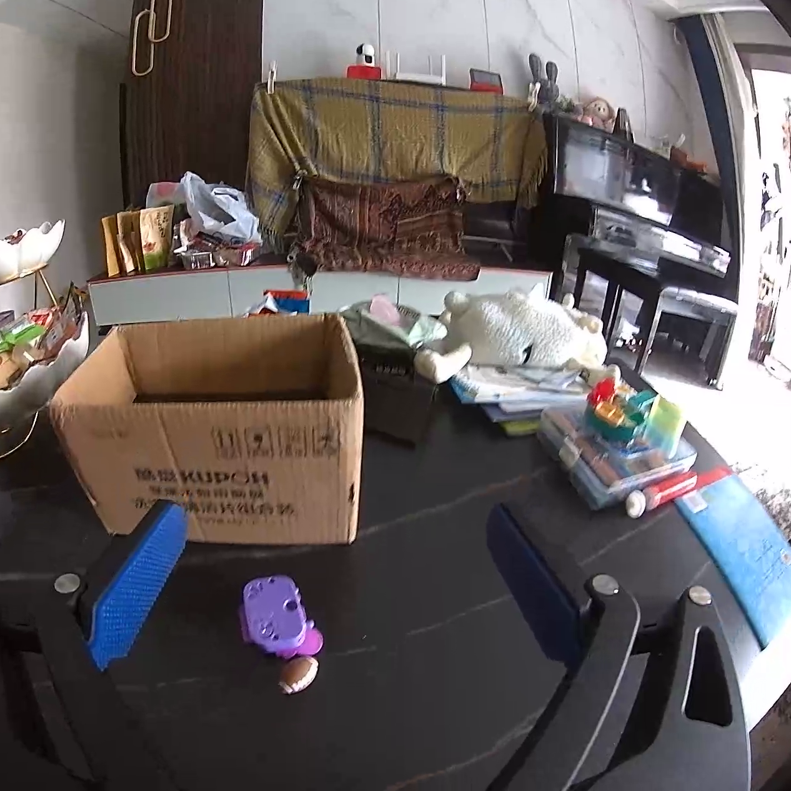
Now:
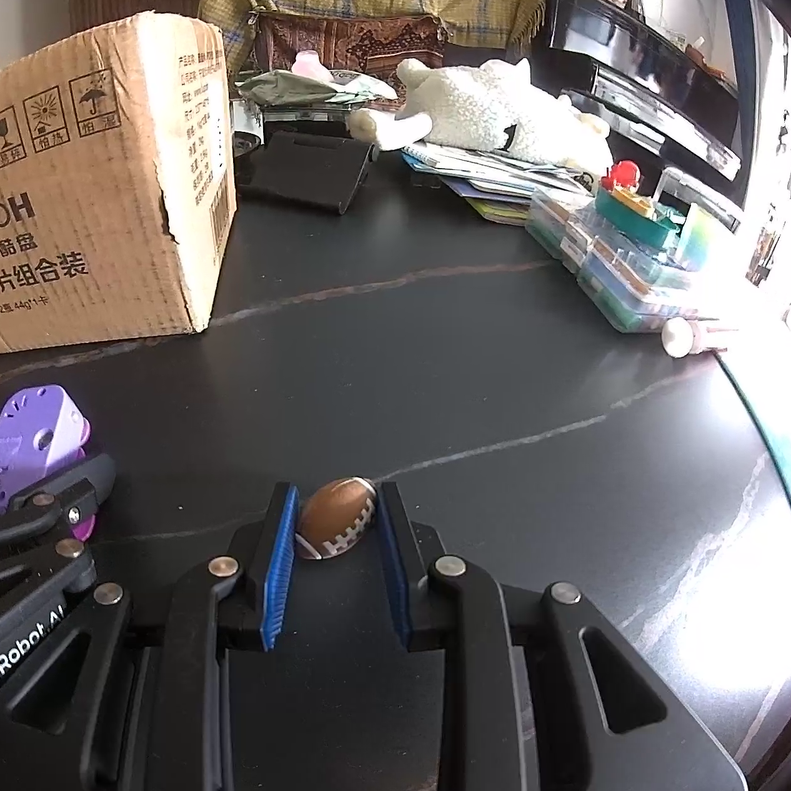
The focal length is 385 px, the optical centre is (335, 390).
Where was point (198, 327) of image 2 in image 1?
[350, 540]
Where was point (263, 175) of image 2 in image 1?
hidden
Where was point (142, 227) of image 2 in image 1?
[338, 498]
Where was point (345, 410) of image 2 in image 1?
[439, 584]
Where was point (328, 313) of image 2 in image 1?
[422, 528]
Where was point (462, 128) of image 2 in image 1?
[493, 354]
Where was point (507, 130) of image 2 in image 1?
[526, 351]
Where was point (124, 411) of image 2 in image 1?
[316, 589]
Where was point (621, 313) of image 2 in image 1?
[595, 499]
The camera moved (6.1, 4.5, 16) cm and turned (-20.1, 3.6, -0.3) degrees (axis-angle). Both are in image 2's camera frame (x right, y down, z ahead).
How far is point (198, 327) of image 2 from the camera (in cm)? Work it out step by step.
Match in image 1: (350, 540)
Lens distortion: too large to triangulate
Estimated depth ≈ 18.1 cm
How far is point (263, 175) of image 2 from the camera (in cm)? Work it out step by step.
Match in image 1: hidden, so can't triangulate
Estimated depth ≈ 29.0 cm
